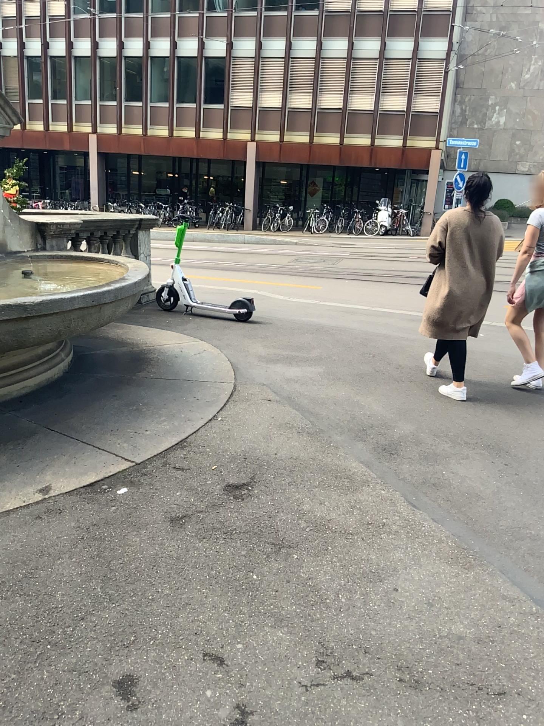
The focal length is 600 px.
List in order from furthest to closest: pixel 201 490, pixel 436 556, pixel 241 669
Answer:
pixel 201 490 → pixel 436 556 → pixel 241 669

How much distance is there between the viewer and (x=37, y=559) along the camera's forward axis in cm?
237

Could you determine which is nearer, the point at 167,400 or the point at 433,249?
the point at 167,400

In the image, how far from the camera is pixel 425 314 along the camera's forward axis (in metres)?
4.56

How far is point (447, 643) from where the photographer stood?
2062 mm

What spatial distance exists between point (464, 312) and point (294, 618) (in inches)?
116

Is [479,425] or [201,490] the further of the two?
[479,425]

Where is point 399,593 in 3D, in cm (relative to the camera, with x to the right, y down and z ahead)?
(49, 91, 231)

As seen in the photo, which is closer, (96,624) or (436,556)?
(96,624)

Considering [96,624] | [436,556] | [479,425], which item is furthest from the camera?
[479,425]

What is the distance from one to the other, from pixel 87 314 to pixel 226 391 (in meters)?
1.14

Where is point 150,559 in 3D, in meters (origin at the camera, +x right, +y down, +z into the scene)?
(-0.48, 0.82, 2.43)

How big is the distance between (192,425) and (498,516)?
5.97ft

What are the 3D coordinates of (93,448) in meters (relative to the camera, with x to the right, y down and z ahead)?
(-0.99, 0.52, 3.36)

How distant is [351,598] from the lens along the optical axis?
226 centimetres

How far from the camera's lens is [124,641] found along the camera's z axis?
6.50 feet

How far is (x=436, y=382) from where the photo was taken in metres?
4.82

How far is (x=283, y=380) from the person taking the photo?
4715mm

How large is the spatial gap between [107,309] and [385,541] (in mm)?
2339

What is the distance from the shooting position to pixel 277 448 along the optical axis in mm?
3547

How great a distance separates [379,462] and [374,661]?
156 cm

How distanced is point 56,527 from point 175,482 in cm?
65

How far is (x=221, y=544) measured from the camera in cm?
256
